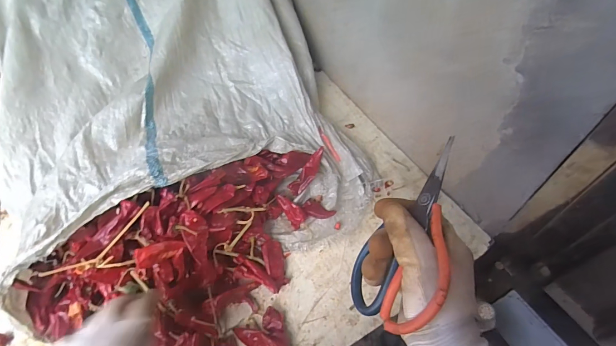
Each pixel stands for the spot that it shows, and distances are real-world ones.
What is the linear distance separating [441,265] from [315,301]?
1.086ft

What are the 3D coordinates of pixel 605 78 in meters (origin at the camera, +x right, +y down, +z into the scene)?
(0.321, -0.103, 0.347)

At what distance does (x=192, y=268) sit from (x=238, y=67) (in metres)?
0.45

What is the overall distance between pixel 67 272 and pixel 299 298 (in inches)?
13.36

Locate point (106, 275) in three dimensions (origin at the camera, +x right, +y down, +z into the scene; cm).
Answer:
(-28.6, 14.6, 45.7)

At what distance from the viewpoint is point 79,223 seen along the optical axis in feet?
1.52

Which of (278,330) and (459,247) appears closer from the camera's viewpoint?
(459,247)

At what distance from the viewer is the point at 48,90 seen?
0.63 meters

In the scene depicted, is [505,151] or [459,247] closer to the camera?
[459,247]

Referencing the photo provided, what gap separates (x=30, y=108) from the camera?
0.61 m

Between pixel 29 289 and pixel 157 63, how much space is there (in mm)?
433

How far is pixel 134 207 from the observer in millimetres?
486

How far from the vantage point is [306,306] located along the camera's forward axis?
52.3cm

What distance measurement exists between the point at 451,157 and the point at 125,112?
2.018 ft

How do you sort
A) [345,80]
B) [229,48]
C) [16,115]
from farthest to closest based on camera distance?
[345,80] > [229,48] > [16,115]

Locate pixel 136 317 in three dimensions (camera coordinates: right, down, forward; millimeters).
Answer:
(-172, 145, 322)

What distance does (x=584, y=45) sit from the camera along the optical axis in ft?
1.15

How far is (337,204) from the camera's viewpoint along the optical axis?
0.63m

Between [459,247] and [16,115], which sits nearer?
[459,247]

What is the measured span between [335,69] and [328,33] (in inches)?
3.49

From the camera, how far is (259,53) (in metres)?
0.72

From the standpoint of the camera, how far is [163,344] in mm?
462

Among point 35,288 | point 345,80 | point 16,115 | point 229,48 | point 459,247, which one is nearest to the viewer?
point 459,247
